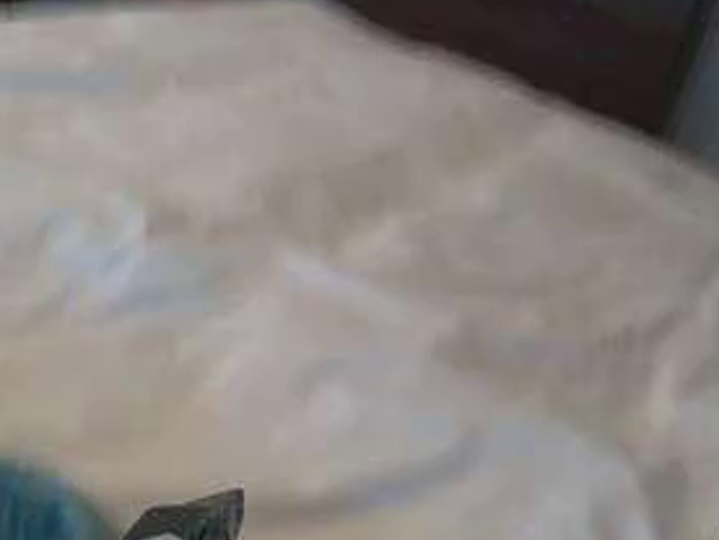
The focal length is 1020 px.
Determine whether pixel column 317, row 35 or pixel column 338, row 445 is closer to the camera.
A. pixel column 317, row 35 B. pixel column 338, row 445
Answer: B
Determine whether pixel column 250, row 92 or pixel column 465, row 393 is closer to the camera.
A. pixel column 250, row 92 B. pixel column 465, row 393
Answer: B
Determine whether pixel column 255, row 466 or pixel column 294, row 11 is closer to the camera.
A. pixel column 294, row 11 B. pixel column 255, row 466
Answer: B
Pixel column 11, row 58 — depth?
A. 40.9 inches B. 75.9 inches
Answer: A
